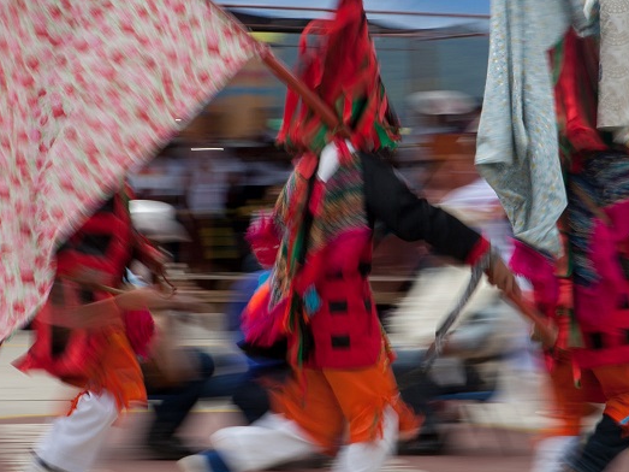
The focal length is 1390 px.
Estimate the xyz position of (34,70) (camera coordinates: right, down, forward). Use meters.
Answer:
(-1.00, -0.59, 5.00)

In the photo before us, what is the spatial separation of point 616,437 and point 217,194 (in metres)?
8.70

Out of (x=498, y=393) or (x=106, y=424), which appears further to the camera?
(x=498, y=393)

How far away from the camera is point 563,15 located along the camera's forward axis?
16.9 feet

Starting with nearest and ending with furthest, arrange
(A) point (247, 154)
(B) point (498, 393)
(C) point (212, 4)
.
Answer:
(C) point (212, 4) → (B) point (498, 393) → (A) point (247, 154)

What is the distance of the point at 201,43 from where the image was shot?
4.78 m

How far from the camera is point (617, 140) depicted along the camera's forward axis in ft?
17.0

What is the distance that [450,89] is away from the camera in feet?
47.4

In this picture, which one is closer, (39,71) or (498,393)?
(39,71)

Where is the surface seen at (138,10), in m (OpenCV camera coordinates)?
(-0.61, -0.78, 4.83)

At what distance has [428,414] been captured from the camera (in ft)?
23.5

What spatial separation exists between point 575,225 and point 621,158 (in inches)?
12.3

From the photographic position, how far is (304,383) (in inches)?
196

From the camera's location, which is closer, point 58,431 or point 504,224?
point 58,431

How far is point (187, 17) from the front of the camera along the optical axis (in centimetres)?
479

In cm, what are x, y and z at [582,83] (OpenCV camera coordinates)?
(102, -58, 523)

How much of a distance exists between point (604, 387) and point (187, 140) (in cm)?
900

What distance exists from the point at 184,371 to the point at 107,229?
1471 mm

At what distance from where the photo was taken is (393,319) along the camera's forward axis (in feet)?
26.9

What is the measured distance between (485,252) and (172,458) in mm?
2784

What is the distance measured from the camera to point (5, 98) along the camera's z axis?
501 cm

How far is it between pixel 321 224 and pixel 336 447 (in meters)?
0.88

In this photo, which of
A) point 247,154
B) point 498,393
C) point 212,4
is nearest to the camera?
point 212,4
